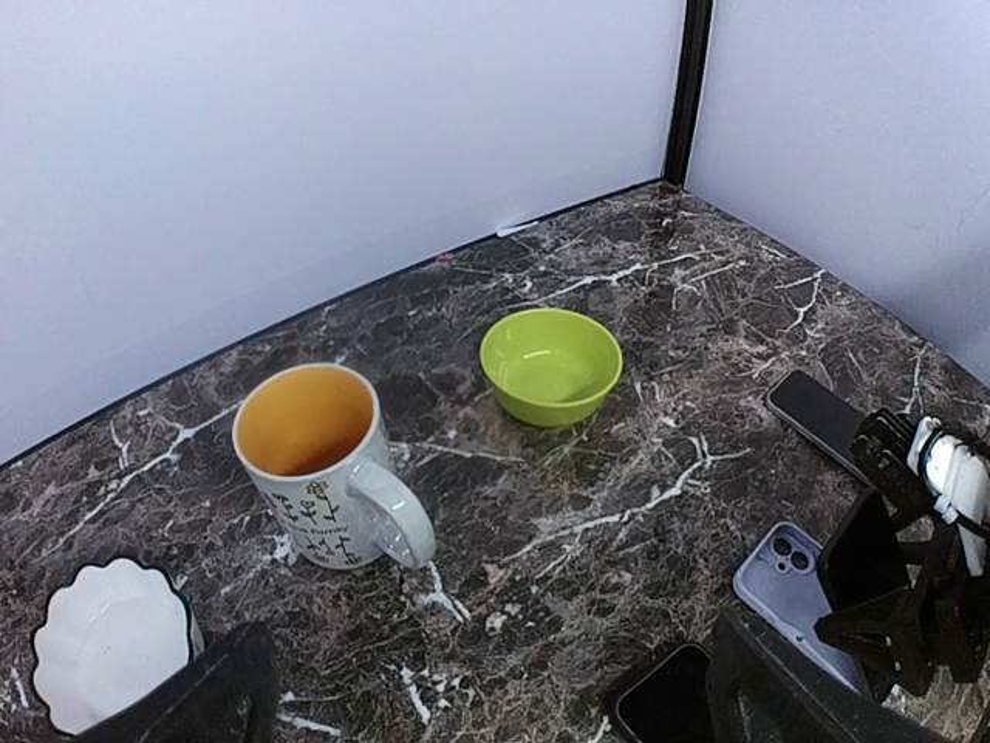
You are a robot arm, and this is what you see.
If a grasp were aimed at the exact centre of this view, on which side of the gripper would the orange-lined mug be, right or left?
left
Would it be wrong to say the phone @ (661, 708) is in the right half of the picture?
no
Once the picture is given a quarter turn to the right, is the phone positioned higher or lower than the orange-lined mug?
lower
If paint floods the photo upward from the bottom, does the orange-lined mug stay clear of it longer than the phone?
yes
